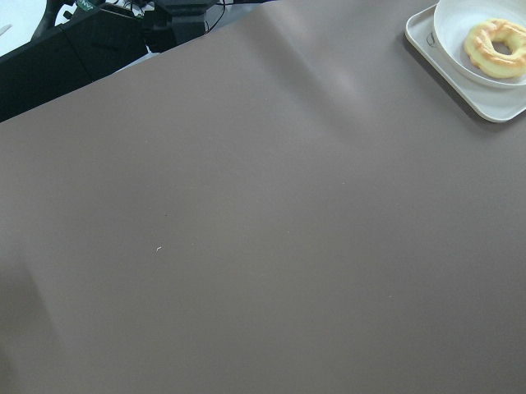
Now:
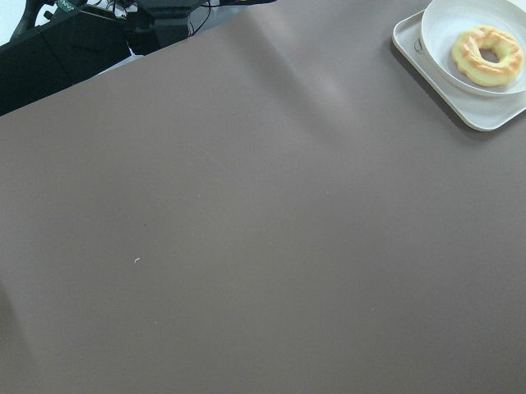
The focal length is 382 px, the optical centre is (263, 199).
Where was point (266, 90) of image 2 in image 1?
[281, 85]
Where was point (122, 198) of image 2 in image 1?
[143, 190]
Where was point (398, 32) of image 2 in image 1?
[410, 26]
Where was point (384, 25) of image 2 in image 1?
[396, 19]
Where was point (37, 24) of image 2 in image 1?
[57, 23]
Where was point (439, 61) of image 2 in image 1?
[452, 54]
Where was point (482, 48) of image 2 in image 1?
[494, 41]
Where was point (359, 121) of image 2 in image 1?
[373, 114]
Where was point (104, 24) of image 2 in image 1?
[123, 22]
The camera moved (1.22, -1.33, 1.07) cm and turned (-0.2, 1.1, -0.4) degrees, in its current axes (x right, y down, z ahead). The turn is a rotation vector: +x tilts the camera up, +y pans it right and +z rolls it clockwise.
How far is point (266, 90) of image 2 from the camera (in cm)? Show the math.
In image 1: (281, 85)
Lens distortion: small
Corrected for the turn = (281, 85) rotated by (0.2, -1.1, 0.4) degrees = (274, 84)
Parallax in x = 274 - 266 = 8 px, too small to triangulate
Estimated depth ~ 55.2 cm
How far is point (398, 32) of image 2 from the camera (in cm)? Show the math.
In image 1: (410, 26)
Lens distortion: small
Corrected for the turn = (410, 26) rotated by (0.2, -1.1, 0.4) degrees = (403, 27)
Parallax in x = 403 - 398 = 5 px, too small to triangulate
Estimated depth ~ 59.5 cm
